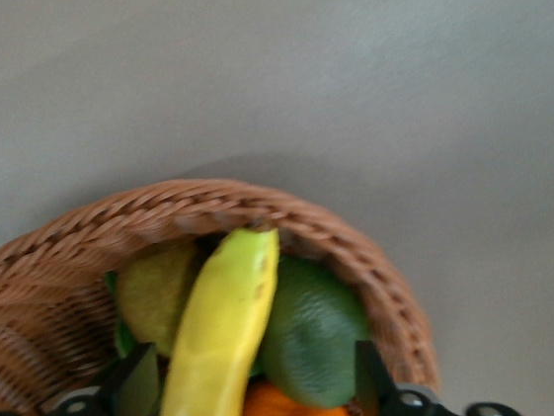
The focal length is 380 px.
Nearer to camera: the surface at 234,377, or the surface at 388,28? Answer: From the camera's viewpoint, the closer of the surface at 234,377 and the surface at 388,28 is the surface at 234,377.
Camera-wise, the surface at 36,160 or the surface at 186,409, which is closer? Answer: Of the surface at 36,160 and the surface at 186,409, the one in front from the camera's view is the surface at 186,409.
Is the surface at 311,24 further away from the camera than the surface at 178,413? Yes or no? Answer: Yes
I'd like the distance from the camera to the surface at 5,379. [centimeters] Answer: The surface at 5,379 lies at roughly 24.8 cm from the camera.
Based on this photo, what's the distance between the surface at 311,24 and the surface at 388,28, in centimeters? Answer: The vector from the surface at 311,24 to the surface at 388,28 has a length of 4.7 cm.
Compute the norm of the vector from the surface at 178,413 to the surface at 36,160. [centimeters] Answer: Measured point to point, the surface at 178,413 and the surface at 36,160 are 17.4 cm apart.
